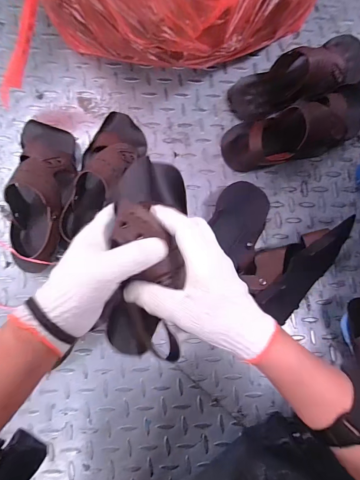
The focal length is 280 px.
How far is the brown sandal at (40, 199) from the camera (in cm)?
48.3
